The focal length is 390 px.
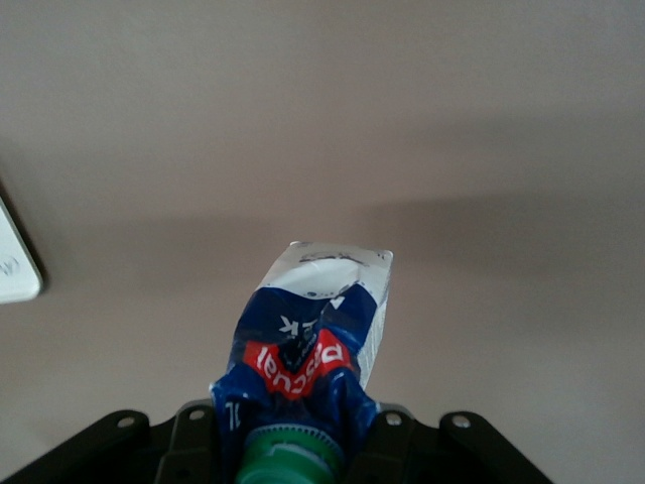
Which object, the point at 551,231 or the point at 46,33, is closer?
the point at 46,33

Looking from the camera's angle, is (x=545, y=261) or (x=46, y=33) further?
(x=545, y=261)

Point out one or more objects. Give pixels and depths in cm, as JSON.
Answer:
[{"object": "crumpled milk", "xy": [317, 338], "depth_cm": 12.4}]

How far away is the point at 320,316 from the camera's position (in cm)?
13.6

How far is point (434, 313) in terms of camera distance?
542mm

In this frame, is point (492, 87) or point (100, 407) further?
point (100, 407)

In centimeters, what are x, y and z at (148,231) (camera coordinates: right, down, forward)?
(-22.9, -1.6, 50.4)

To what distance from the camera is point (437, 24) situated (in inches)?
15.70

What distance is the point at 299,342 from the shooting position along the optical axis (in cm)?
12.7

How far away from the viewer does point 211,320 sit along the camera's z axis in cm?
55.8

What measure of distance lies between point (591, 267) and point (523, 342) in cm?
13.7

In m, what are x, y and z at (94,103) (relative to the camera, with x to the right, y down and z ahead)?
(-0.263, -0.160, 0.441)

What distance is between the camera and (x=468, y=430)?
4.13 inches

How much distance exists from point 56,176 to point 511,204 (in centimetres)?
56.0

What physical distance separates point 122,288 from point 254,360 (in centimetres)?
50.0

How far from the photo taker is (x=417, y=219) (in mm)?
486

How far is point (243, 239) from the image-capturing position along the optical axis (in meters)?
0.505

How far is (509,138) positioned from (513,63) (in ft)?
0.261
